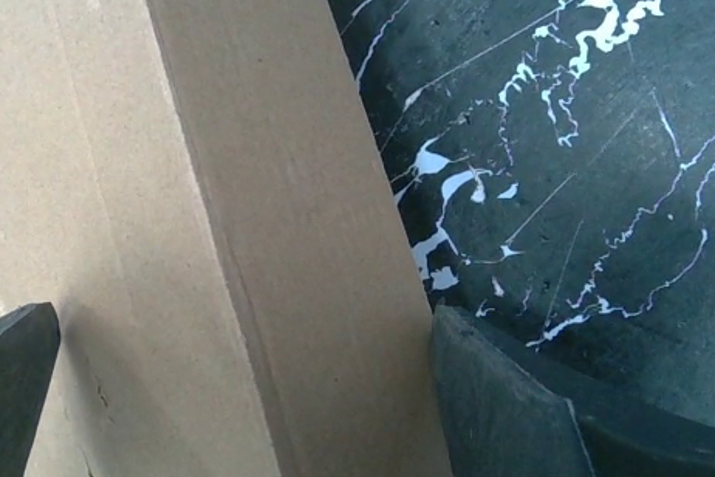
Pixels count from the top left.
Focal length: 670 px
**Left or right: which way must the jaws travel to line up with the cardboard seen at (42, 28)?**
That's left.

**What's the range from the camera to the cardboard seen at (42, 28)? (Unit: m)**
The depth is 0.16 metres.

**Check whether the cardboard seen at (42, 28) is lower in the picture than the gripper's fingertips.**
No.

